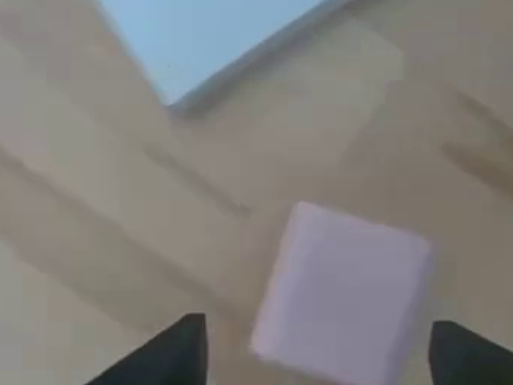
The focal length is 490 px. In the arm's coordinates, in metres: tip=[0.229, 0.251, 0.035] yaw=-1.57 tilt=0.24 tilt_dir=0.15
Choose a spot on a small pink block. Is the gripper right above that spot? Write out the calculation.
Small pink block: pixel (346, 286)
Going straight down, the gripper lands at: (330, 311)
Offset right in the picture ≈ 0.004 m
Offset up in the picture ≈ 0.007 m
Picture right, in the arm's axes = (cos(yaw), sin(yaw)) = (cos(-1.57), sin(-1.57)) = (0.001, -1.000)
Picture up, in the arm's axes = (-sin(yaw), cos(yaw)) = (1.000, 0.001)
Move = offset right * picture right + offset up * picture up = 0.004 * (0.001, -1.000) + 0.007 * (1.000, 0.001) = (0.007, -0.004) m
Target = tip + move = (0.229, 0.251) + (0.007, -0.004) = (0.236, 0.247) m
Distance to move = sqrt(0.007^2 + (-0.004)^2) = 0.008 m
Lined up (within 0.02 m)? 0.008 < 0.02, so yes
